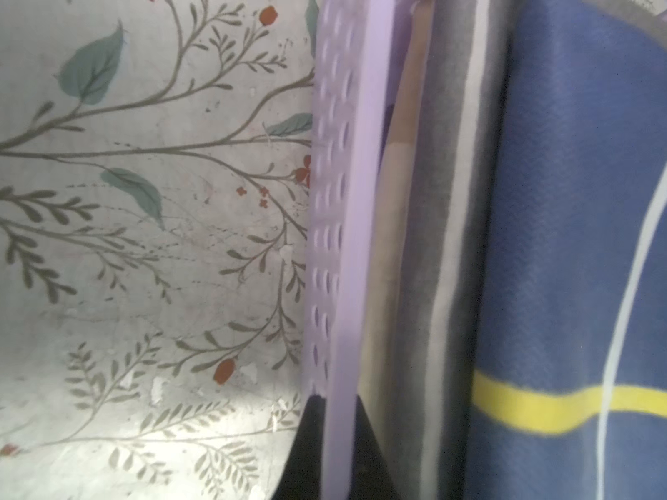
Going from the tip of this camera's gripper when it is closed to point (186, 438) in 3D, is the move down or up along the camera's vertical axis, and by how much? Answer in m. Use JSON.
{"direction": "down", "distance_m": 0.023}

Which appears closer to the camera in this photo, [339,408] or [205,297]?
[339,408]

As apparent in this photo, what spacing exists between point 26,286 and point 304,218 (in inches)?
4.12

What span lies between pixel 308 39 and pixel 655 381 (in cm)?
19.9

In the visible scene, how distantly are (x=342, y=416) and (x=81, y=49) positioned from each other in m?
0.146

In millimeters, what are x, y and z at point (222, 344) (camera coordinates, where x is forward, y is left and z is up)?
(121, 48, -38)

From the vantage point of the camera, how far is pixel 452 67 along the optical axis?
8.4cm

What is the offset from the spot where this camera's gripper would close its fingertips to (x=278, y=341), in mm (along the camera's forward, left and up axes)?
(35, 24, 10)

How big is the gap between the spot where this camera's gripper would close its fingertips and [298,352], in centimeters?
4.2

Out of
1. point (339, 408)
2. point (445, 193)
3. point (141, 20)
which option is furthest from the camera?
point (141, 20)

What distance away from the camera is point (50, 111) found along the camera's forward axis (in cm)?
9.8

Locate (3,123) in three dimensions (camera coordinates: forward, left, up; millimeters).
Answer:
(93, 112, 40)

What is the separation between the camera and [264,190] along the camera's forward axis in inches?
5.00

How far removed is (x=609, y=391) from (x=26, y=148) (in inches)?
8.62

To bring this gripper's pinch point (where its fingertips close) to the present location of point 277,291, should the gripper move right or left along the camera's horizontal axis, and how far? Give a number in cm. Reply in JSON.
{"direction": "left", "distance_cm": 2.5}

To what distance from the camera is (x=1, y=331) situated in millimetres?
93

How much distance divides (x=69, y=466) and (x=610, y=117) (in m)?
0.207

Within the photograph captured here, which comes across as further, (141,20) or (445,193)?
(141,20)

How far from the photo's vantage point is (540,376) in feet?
0.268

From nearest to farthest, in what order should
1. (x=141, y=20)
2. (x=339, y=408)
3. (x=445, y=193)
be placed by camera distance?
(x=339, y=408)
(x=445, y=193)
(x=141, y=20)

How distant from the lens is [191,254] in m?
0.116

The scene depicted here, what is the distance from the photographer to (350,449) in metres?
0.065

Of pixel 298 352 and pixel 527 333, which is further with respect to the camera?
pixel 298 352

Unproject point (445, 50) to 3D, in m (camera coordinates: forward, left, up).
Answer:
(0.085, -0.034, 0.056)

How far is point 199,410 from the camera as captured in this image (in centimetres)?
11.7

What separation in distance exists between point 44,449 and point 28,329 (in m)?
0.041

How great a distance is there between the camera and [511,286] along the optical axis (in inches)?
3.18
